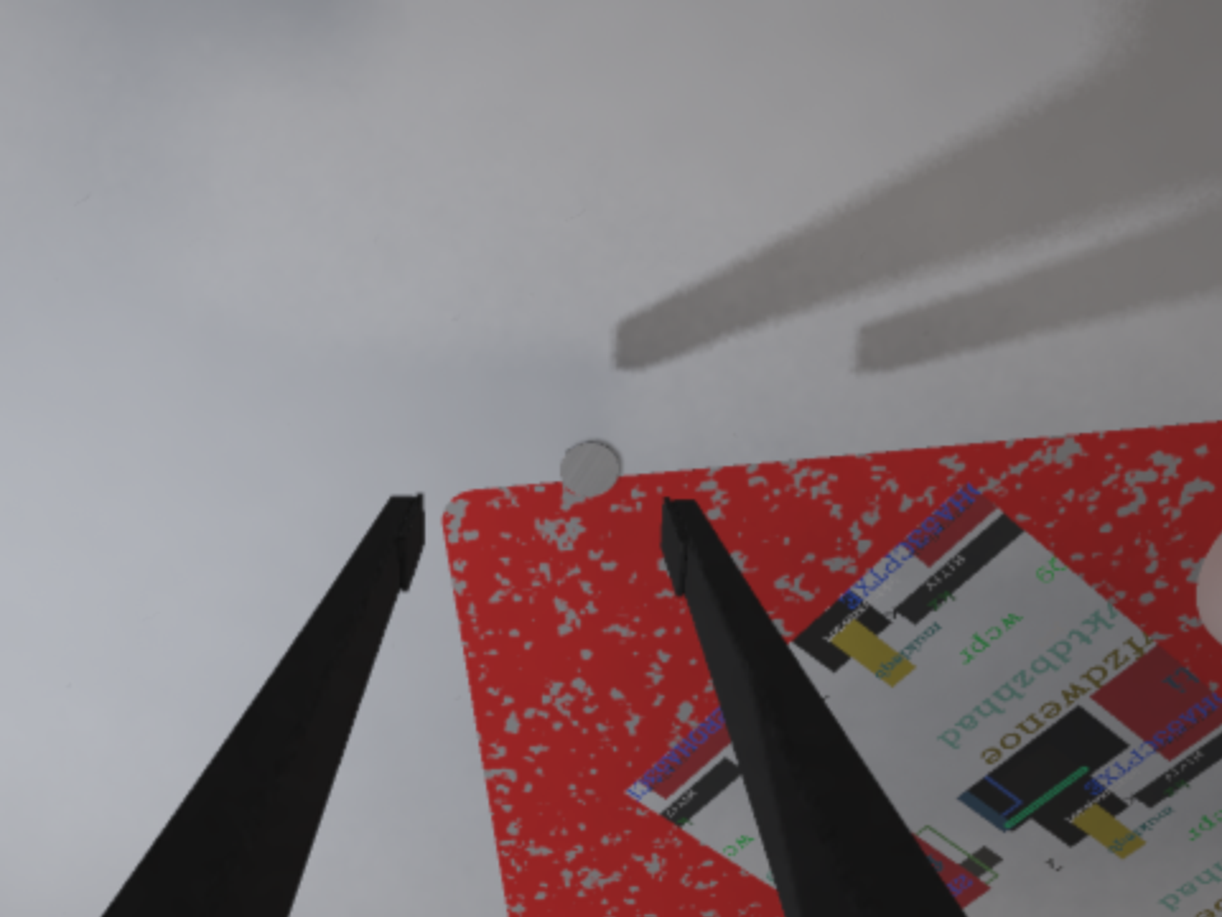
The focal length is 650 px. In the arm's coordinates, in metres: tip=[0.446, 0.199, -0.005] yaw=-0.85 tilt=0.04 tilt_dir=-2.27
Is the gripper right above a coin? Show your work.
Coin: pixel (589, 467)
Spot straight below the gripper: (543, 412)
Error right in the image ≈ 0.018 m
Error up in the image ≈ -0.023 m
Image right, in the arm's axes = (cos(yaw), sin(yaw)) = (cos(-0.85), sin(-0.85)) = (0.660, -0.751)
Image up, in the arm's axes = (-sin(yaw), cos(yaw)) = (0.751, 0.660)
Move = error right * image right + error up * image up = 0.018 * (0.660, -0.751) + (-0.023) * (0.751, 0.660) = (-0.005, -0.029) m
New position = tip + move = (0.446, 0.199) + (-0.005, -0.029) = (0.441, 0.170) m
Length of the move = sqrt((-0.005)^2 + (-0.029)^2) = 0.029 m
Lined up (within 0.02 m)? 0.029 >= 0.02, so no
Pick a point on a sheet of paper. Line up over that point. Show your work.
Sheet of paper: pixel (1034, 757)
Spot straight below the gripper: (543, 412)
Error right in the image ≈ 0.230 m
Error up in the image ≈ -0.167 m
Image right, in the arm's axes = (cos(yaw), sin(yaw)) = (cos(-0.85), sin(-0.85)) = (0.660, -0.751)
Image up, in the arm's axes = (-sin(yaw), cos(yaw)) = (0.751, 0.660)
Move = error right * image right + error up * image up = 0.230 * (0.660, -0.751) + (-0.167) * (0.751, 0.660) = (0.026, -0.283) m
New position = tip + move = (0.446, 0.199) + (0.026, -0.283) = (0.472, -0.084) m
Length of the move = sqrt(0.026^2 + (-0.283)^2) = 0.284 m
Lined up already (within 0.02 m)? 0.284 >= 0.02, so no
